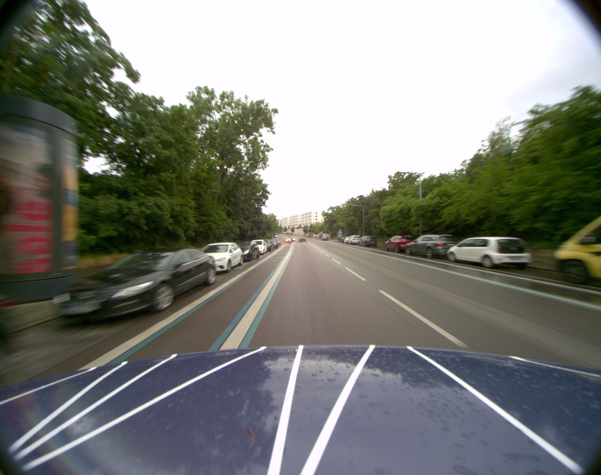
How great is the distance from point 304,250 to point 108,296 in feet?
71.8

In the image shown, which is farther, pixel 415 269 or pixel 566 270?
pixel 415 269

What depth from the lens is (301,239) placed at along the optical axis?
68.1 m

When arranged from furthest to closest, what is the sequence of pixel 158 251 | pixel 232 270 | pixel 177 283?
1. pixel 158 251
2. pixel 232 270
3. pixel 177 283

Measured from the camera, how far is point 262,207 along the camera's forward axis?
46.5 metres

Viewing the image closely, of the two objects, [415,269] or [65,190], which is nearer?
[65,190]

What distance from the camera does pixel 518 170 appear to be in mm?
13549

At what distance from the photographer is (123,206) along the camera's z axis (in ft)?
39.8

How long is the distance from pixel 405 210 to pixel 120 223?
27.5 m

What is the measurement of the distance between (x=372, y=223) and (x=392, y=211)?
14.6 m

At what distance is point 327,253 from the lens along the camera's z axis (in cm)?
2095

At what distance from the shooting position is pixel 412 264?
12.5 meters

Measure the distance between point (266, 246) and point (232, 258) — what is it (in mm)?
11422

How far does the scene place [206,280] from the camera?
718 centimetres

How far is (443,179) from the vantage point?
23831 millimetres

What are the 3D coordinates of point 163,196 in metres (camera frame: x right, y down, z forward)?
(-9.13, -2.83, 13.94)

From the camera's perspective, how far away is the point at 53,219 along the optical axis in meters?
5.27

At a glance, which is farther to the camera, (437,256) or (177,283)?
(437,256)

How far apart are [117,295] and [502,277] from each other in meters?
12.2

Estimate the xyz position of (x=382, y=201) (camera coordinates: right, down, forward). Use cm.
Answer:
(1406, -674, 3689)

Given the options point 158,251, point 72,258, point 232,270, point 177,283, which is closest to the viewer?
point 177,283

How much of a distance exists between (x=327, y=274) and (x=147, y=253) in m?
13.4

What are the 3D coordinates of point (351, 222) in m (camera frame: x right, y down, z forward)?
(13.22, -4.58, 56.44)
